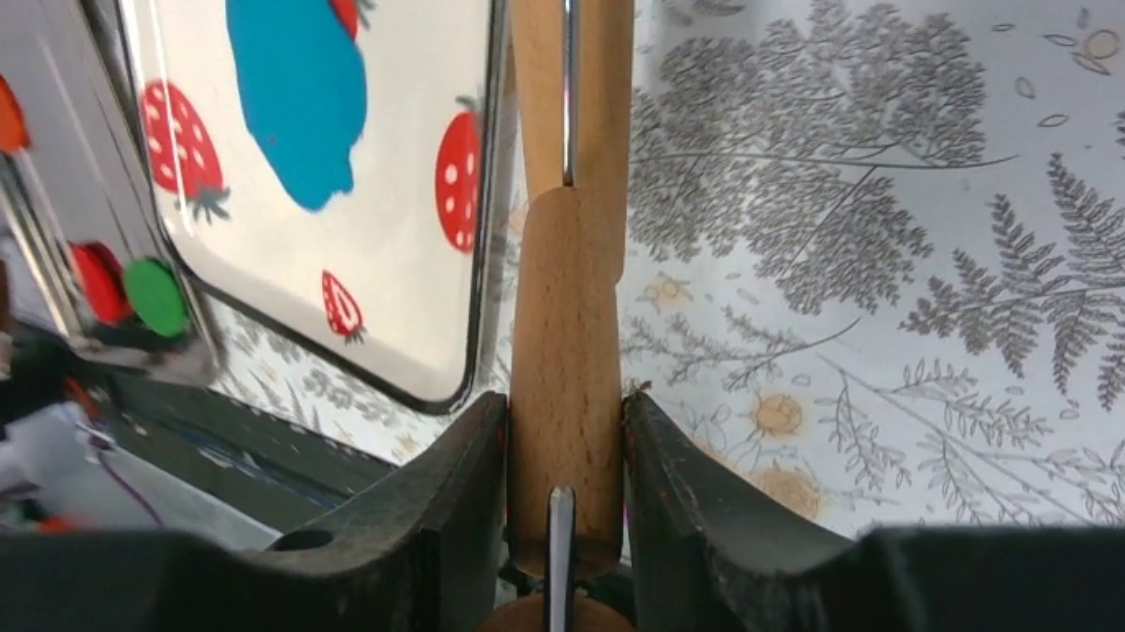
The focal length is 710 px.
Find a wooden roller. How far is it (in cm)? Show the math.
Pixel: (564, 377)
Edges: (512, 380), (619, 380)
Size in the image = 619 - 512 = 107 px
True size ~ 2.1 cm
Distance from the camera = focal length * true size / size in the image = 710 * 2.1 / 107 = 13.9 cm
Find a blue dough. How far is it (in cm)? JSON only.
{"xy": [303, 89], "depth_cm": 35.9}
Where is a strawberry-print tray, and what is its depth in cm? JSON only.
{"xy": [313, 25], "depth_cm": 33.8}
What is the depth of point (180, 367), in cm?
55.2
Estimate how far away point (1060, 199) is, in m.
0.21
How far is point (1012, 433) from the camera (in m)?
0.24
